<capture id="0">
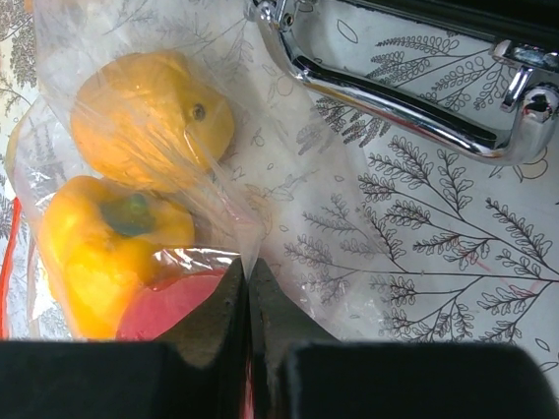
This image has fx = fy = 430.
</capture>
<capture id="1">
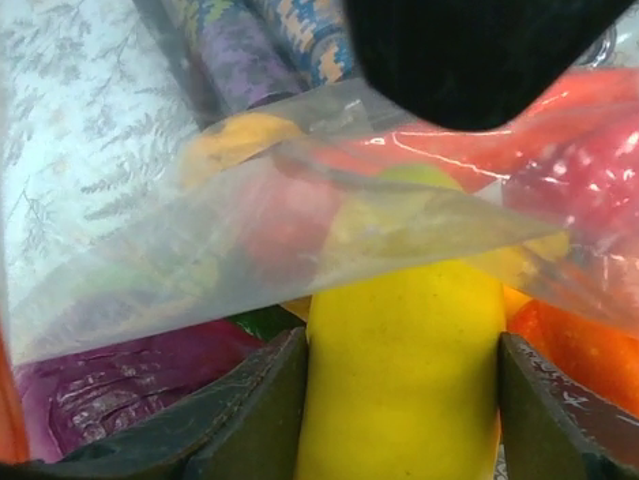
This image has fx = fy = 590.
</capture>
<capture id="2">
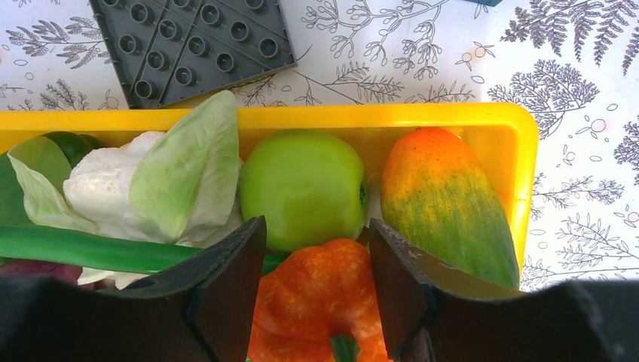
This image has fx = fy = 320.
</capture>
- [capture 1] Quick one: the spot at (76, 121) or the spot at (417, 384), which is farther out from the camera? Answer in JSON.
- {"result": "spot at (76, 121)"}
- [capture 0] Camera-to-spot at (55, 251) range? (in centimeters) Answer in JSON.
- {"result_cm": 19.0}
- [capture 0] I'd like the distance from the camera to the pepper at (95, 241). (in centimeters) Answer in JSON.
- {"result_cm": 18.0}
